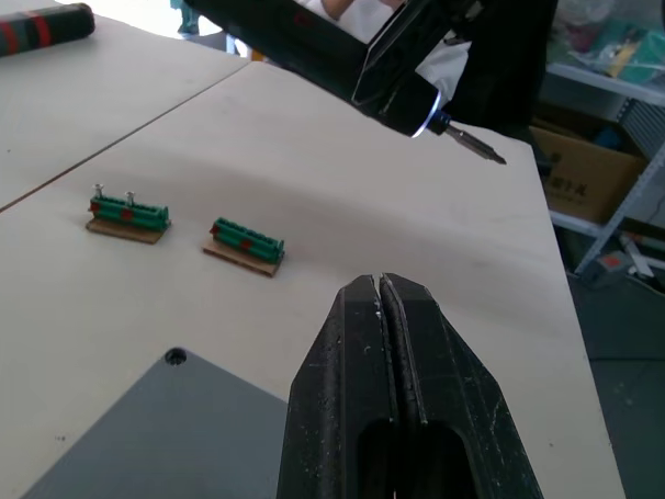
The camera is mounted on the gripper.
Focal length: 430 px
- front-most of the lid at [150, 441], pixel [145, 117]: lid at [150, 441]
